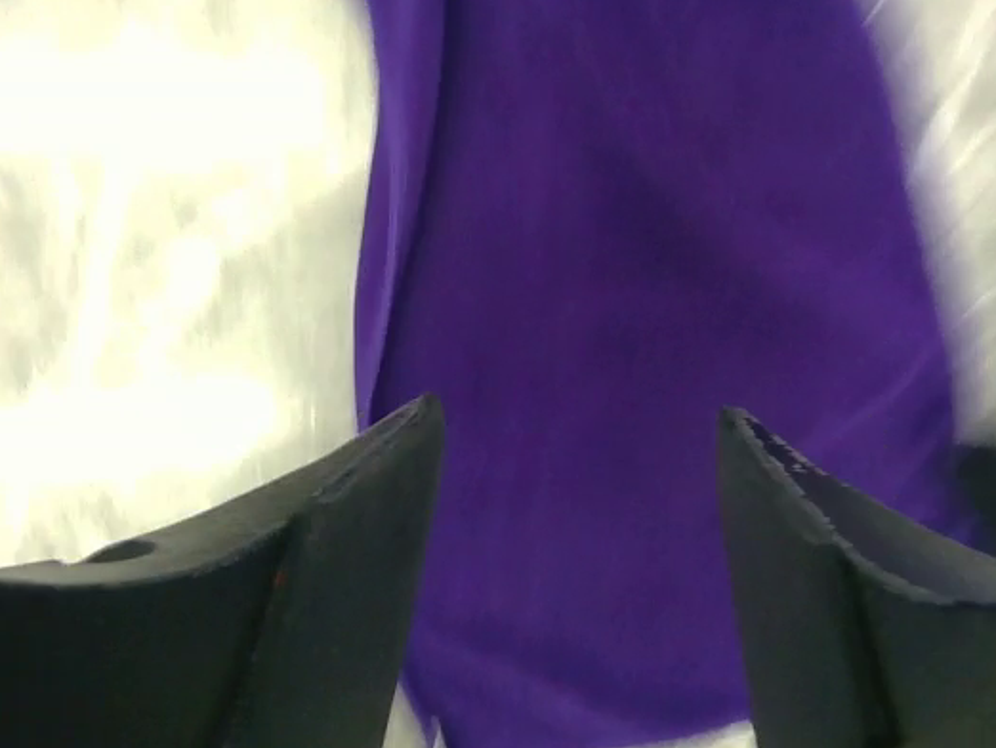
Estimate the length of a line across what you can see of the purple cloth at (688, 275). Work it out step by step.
Real size ≈ 23.3 cm
Edge pixels: (358, 332), (917, 237)
Apparent size = sqrt((917 - 358)^2 + (332 - 237)^2) = 567 px
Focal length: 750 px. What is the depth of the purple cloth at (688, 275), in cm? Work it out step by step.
Distance from the camera = focal length * real size / apparent size = 750 * 23.3 / 567 = 30.8 cm
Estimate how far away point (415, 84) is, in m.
0.253
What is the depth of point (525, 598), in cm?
30.4
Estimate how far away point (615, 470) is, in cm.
30.4
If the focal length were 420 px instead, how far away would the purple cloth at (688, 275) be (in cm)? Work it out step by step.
Distance from the camera = focal length * real size / apparent size = 420 * 23.3 / 567 = 17.3 cm
